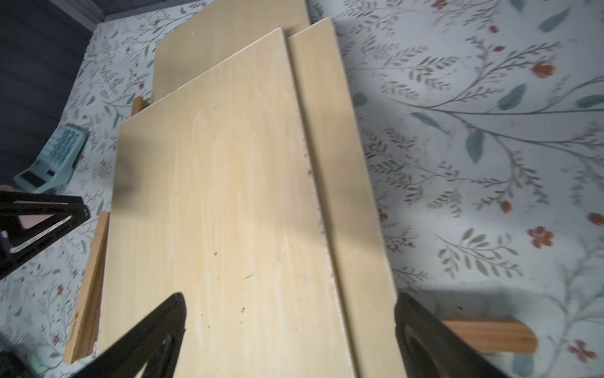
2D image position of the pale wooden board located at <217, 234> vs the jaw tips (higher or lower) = higher
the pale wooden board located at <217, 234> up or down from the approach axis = down
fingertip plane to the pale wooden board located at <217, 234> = 12.2 cm
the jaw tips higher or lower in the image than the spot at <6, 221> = lower
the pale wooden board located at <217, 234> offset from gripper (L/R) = left by 8.4 cm
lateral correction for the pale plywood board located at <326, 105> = right by 3.2 cm
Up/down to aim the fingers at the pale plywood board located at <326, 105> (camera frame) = up
